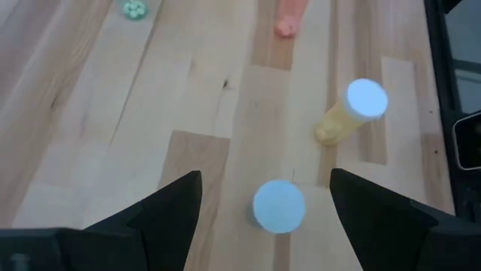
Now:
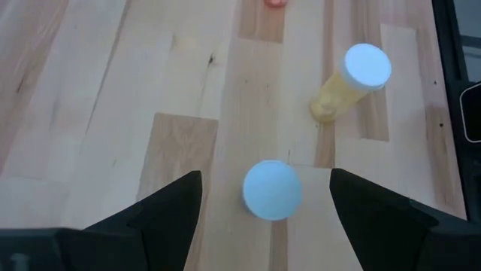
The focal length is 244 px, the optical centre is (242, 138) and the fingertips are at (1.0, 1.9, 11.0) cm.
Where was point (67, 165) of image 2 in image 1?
[90, 175]
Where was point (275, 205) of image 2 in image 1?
[281, 218]
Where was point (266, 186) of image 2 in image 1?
[273, 202]
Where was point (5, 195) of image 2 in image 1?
[34, 199]
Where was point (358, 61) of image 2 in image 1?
[359, 94]
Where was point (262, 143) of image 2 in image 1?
[269, 162]
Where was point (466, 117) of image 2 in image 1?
[459, 145]
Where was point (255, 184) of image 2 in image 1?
[264, 200]
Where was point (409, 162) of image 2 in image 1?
[406, 186]
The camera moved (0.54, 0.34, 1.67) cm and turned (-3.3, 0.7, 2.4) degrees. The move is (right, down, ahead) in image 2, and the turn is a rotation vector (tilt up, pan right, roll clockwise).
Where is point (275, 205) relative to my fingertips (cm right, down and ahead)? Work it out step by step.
Same point in image 1: (281, 218)
Lens distortion: small
Corrected for the turn = (281, 218) rotated by (3.3, -0.7, -2.4) degrees = (280, 201)
Shift in x = 280 - 275 = 5 px, too small to triangulate
Estimated depth ≈ 11.4 cm
Right of the camera = (x - centre x) × depth / focal length = (275 - 242) × 11.4 / 244 = 1.5 cm
Down from the camera = (y - centre y) × depth / focal length = (205 - 138) × 11.4 / 244 = 3.1 cm
From the fingertips = (right, down, depth) - fingertips = (1.5, 3.1, 11.4) - (1.0, 1.9, 11.0) = (0.5, 1.2, 0.4) cm
Between the fingers? maybe
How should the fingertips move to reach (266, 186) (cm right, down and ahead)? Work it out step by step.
Same point in image 1: (273, 202)
Lens distortion: small
Corrected for the turn = (273, 202) rotated by (3.3, -0.7, -2.4) degrees = (272, 186)
Shift in x = 272 - 266 = 6 px, too small to triangulate
Estimated depth ≈ 11.7 cm
Right of the camera = (x - centre x) × depth / focal length = (266 - 242) × 11.7 / 244 = 1.2 cm
Down from the camera = (y - centre y) × depth / focal length = (186 - 138) × 11.7 / 244 = 2.3 cm
From the fingertips = (right, down, depth) - fingertips = (1.2, 2.3, 11.7) - (1.0, 1.9, 11.0) = (0.2, 0.4, 0.7) cm
Between the fingers? maybe
